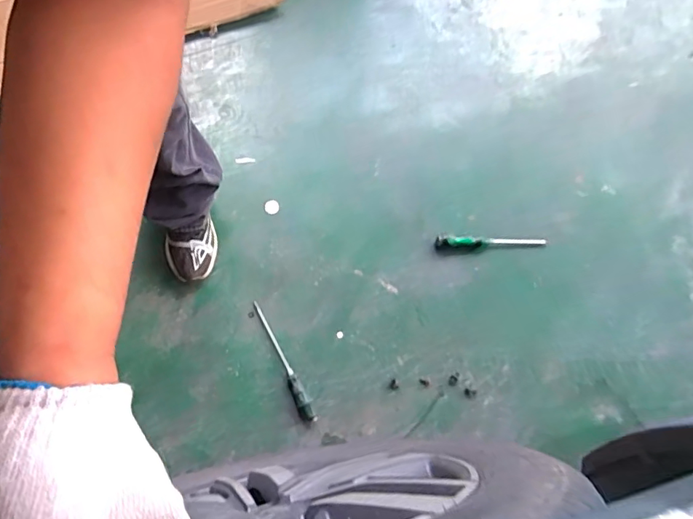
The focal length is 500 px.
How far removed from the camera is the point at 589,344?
1235 mm

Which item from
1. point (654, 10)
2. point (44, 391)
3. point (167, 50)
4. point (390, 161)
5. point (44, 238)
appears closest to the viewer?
point (44, 391)

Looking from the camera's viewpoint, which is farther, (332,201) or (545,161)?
(545,161)

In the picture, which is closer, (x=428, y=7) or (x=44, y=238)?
(x=44, y=238)

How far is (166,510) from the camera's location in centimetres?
21.1

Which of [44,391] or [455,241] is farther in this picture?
[455,241]

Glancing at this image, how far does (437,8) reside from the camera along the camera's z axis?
1378 mm

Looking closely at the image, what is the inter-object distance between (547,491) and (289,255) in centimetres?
73.1

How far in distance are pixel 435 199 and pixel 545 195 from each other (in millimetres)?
266

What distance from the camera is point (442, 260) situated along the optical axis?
3.976ft

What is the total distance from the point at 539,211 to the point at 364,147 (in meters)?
0.44

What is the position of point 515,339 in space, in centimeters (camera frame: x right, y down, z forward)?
(36.2, 17.8, 119.7)

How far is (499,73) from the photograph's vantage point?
4.580ft

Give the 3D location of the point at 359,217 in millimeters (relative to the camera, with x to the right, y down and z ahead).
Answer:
(22, -99, 1199)

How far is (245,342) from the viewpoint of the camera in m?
1.05

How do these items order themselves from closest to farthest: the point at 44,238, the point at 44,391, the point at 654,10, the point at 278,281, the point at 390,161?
the point at 44,391
the point at 44,238
the point at 278,281
the point at 390,161
the point at 654,10

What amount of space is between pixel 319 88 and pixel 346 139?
150 mm

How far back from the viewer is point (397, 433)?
1053mm

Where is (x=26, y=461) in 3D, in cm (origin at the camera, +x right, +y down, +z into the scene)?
(-12.2, 7.8, 17.4)

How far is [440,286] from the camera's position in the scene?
1191 mm

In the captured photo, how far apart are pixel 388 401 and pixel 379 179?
514 mm

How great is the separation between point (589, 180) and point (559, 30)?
44.0 cm

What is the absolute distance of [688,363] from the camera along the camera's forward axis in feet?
4.12
